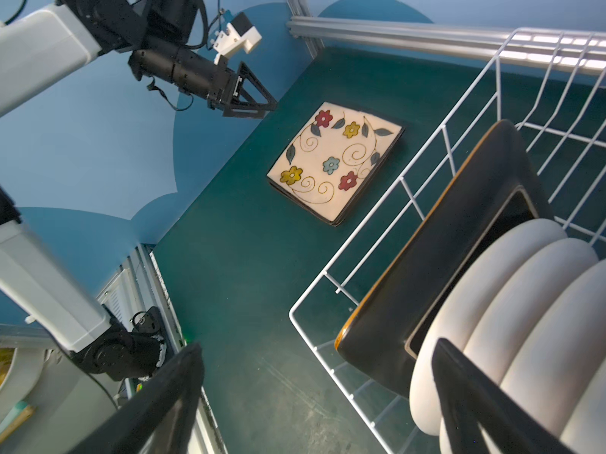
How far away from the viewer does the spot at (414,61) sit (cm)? Maybe 51.3 centimetres.
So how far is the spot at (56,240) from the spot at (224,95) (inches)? I get 21.8 inches.
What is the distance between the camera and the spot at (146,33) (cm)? About 32.9 centimetres from the camera.
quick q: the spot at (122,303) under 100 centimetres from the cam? yes
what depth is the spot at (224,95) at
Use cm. Approximately 36.6 centimetres.
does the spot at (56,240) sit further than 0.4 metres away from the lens yes
